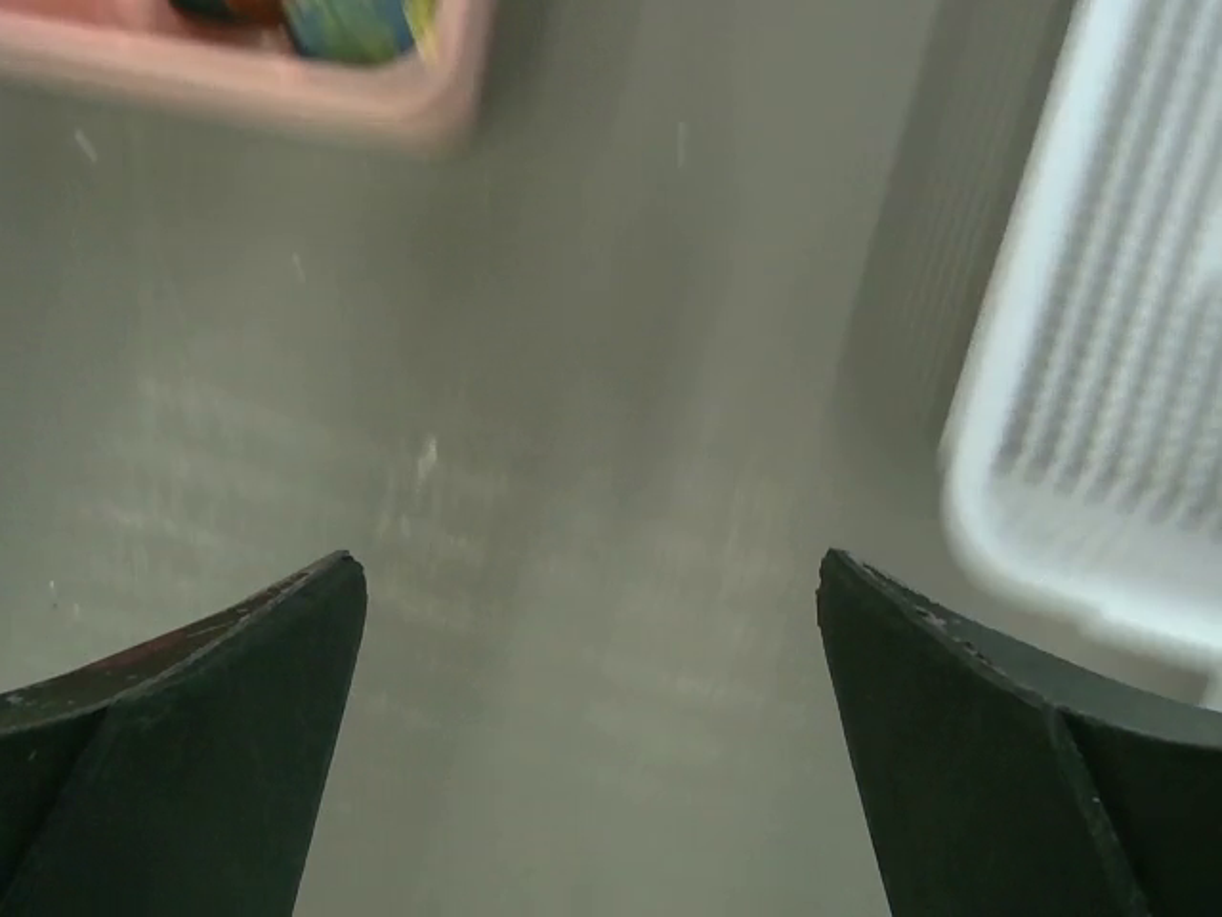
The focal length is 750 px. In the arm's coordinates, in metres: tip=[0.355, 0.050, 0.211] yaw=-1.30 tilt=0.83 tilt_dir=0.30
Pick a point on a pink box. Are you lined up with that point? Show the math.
Pink box: pixel (128, 48)
Going straight down, the gripper lands at: (609, 489)
Error right in the picture ≈ -0.184 m
Error up in the picture ≈ 0.172 m
Picture right, in the arm's axes = (cos(yaw), sin(yaw)) = (cos(-1.30), sin(-1.30)) = (0.267, -0.964)
Picture up, in the arm's axes = (-sin(yaw), cos(yaw)) = (0.964, 0.267)
Move = error right × picture right + error up × picture up = -0.184 × (0.267, -0.964) + 0.172 × (0.964, 0.267) = (0.117, 0.223) m
Target = tip + move = (0.355, 0.050) + (0.117, 0.223) = (0.472, 0.273) m
Distance to move = √(0.117² + 0.223²) = 0.252 m
Lined up (within 0.02 m)? 0.252 ≥ 0.02, so no
